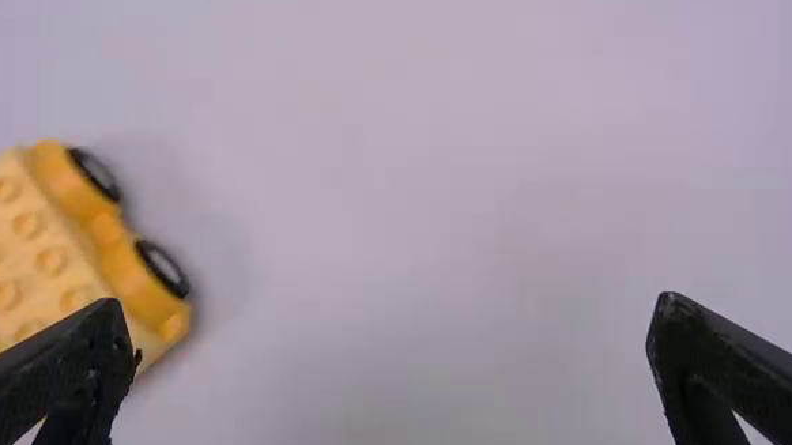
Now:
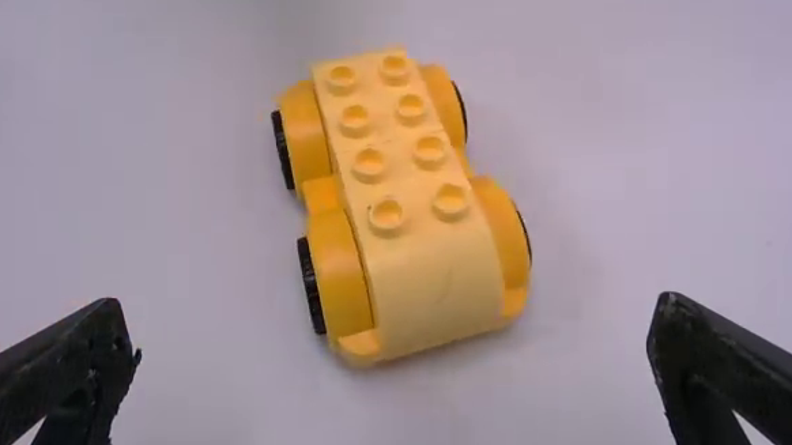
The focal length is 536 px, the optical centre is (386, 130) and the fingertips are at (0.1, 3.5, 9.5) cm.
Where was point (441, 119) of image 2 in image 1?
[60, 211]
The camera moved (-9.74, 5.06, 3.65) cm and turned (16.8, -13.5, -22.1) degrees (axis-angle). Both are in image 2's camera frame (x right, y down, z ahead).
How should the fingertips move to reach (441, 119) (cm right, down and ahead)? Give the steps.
In image 1: (60, 211)
Lens distortion: small
Corrected for the turn = (60, 211) rotated by (-16.8, 13.5, 22.1) degrees = (165, 258)
Disparity in x = 165 - 441 = -276 px
Pixels from centre = 165 - 386 = -221 px
Depth = (focal length * move right - pixels from centre * move ahead) / disparity = (536 * (-9.74) - (-221) * 3.65) / (-276) = (-5220.64 - (-806.65)) / (-276) = -4413.99 / (-276) = 16.0 cm
Right of the camera = (x - centre x) * depth / focal length = (441 - 386) * 16.0 / 536 = 1.6 cm
Down from the camera = (y - centre y) * depth / focal length = (119 - 130) * 16.0 / 536 = -0.3 cm
Offset = (right, down, depth) - fingertips = (1.6, -0.3, 16.0) - (0.1, 3.5, 9.5) = (1.5, -3.8, 6.5) cm
Between the fingers? no
